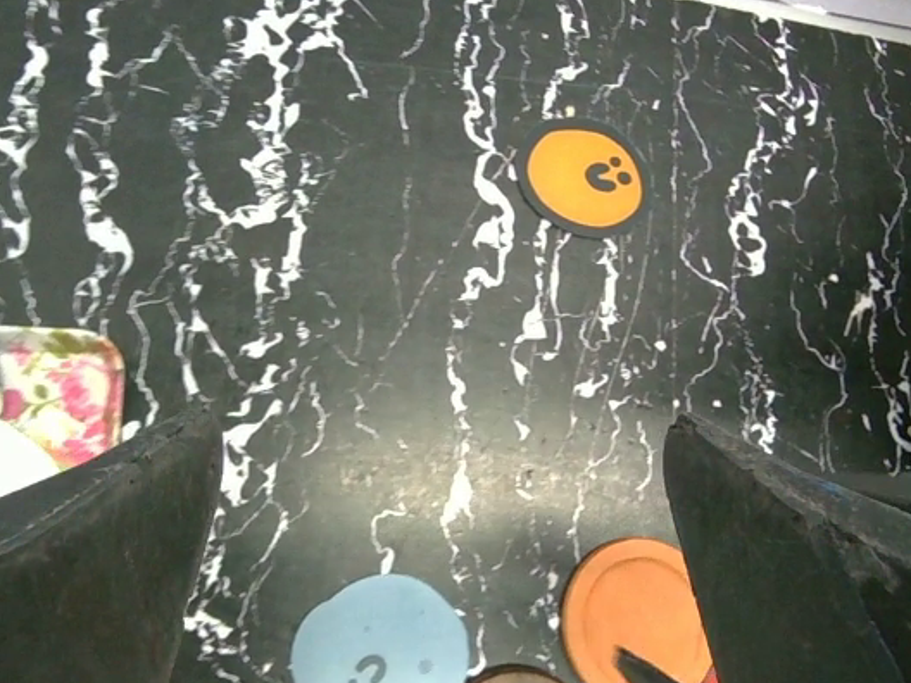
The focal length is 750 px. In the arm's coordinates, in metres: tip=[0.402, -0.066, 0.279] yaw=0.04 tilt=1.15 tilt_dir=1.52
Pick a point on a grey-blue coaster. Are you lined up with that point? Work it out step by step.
Grey-blue coaster: pixel (382, 649)
Where the gripper would land if lowered vertically: (350, 497)
Gap right in the image ≈ 0.019 m
Gap up in the image ≈ -0.077 m
Image right, in the arm's axes = (cos(yaw), sin(yaw)) = (cos(0.04), sin(0.04)) = (0.999, 0.040)
Image up, in the arm's axes = (-sin(yaw), cos(yaw)) = (-0.040, 0.999)
Move = gap right × image right + gap up × image up = 0.019 × (0.999, 0.040) + (-0.077) × (-0.040, 0.999) = (0.022, -0.076) m
Target = tip + move = (0.402, -0.066) + (0.022, -0.076) = (0.424, -0.142) m
Distance to move = √(0.022² + (-0.076)²) = 0.079 m
Lined up (within 0.02 m)? 0.079 ≥ 0.02, so no
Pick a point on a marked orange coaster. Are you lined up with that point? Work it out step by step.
Marked orange coaster: pixel (580, 166)
Where the gripper would land if lowered vertically: (350, 497)
Gap right in the image ≈ 0.136 m
Gap up in the image ≈ 0.207 m
Image right, in the arm's axes = (cos(yaw), sin(yaw)) = (cos(0.04), sin(0.04)) = (0.999, 0.040)
Image up, in the arm's axes = (-sin(yaw), cos(yaw)) = (-0.040, 0.999)
Move = gap right × image right + gap up × image up = 0.136 × (0.999, 0.040) + 0.207 × (-0.040, 0.999) = (0.128, 0.212) m
Target = tip + move = (0.402, -0.066) + (0.128, 0.212) = (0.530, 0.146) m
Distance to move = √(0.128² + 0.212²) = 0.248 m
Lined up (within 0.02 m)? 0.248 ≥ 0.02, so no
